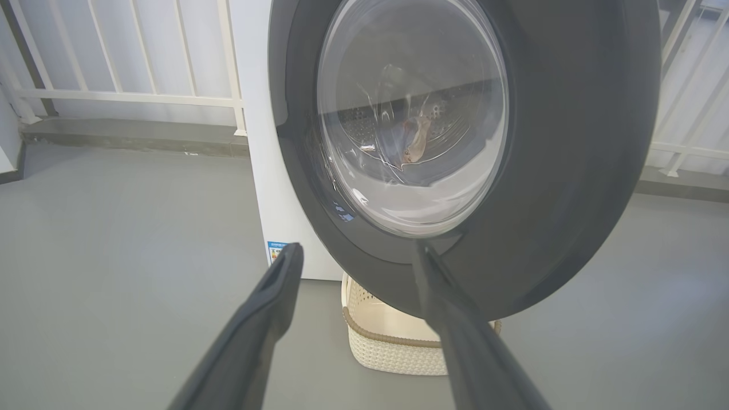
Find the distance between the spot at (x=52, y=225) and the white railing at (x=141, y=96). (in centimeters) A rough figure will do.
62
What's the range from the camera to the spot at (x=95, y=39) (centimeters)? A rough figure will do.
103
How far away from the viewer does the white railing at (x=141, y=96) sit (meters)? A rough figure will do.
1.14
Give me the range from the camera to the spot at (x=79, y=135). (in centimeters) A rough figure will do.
115
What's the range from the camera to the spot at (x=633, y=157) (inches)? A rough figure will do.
7
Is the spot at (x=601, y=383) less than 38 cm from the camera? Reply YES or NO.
NO
